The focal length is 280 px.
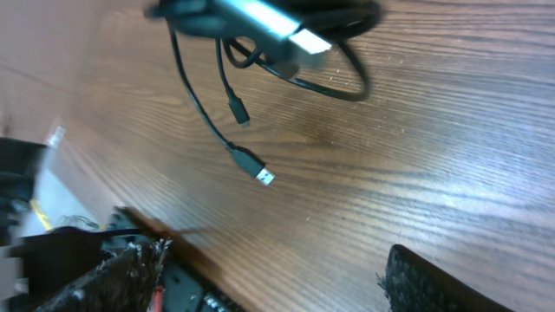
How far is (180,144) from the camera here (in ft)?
1.424

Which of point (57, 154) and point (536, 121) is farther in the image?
point (57, 154)

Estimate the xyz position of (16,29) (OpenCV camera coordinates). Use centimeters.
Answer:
(-56.9, -27.6, 61.4)

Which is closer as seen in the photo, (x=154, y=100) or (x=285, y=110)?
(x=285, y=110)

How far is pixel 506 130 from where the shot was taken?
216 millimetres

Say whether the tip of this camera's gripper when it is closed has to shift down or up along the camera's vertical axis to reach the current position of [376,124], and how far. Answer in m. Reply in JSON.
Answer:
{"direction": "up", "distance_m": 0.064}

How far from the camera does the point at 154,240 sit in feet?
1.293

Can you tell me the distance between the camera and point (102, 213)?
0.524m

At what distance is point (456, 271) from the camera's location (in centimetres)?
21.6

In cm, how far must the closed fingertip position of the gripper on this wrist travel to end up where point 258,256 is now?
23.7

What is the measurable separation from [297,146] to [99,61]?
0.612 m

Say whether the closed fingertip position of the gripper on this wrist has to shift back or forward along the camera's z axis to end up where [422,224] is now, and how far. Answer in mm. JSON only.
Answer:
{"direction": "forward", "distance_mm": 140}

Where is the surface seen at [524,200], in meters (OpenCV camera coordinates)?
(0.181, 0.034, 0.202)

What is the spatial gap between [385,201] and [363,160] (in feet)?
0.142

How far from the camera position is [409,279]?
78mm

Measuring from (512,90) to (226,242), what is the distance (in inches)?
12.59

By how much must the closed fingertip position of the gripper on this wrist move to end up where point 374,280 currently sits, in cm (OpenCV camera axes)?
(8.8, 7.6, 15.2)

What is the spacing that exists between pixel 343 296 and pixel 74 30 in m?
0.835

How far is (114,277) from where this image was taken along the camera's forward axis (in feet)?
0.224

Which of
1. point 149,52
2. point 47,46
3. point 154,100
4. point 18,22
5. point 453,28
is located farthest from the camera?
point 47,46

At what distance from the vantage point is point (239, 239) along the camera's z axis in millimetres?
337

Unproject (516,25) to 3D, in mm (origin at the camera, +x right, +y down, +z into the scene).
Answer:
(195, -104, 226)

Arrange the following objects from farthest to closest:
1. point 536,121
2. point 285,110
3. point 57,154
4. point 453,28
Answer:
point 57,154, point 285,110, point 453,28, point 536,121

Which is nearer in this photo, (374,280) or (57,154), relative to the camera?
(374,280)

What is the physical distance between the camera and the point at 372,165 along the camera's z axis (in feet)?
0.877

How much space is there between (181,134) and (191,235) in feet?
0.506

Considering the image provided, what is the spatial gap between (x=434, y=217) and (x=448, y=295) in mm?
193
